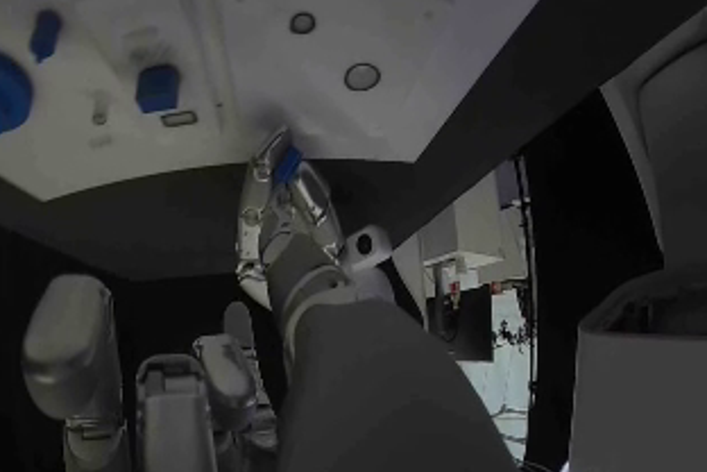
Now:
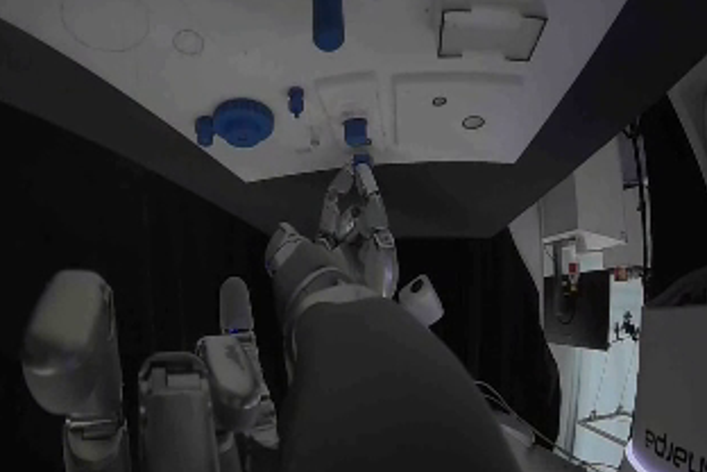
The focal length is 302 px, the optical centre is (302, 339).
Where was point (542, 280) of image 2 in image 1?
[425, 301]
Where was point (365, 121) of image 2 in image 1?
[176, 71]
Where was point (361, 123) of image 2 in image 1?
[168, 76]
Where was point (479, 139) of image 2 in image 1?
[369, 114]
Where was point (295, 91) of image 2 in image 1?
[45, 20]
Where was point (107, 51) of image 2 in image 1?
out of view
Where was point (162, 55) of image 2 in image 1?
out of view
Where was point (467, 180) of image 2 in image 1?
[349, 188]
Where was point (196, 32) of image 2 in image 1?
out of view
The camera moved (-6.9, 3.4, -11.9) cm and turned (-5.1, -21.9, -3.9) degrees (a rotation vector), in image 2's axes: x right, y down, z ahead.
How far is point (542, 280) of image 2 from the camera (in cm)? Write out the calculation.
Same point in image 1: (425, 301)
Lens distortion: too large to triangulate
Depth ≈ 140.6 cm
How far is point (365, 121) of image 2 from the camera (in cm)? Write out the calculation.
Same point in image 1: (176, 71)
Lens distortion: too large to triangulate
Depth ≈ 25.6 cm
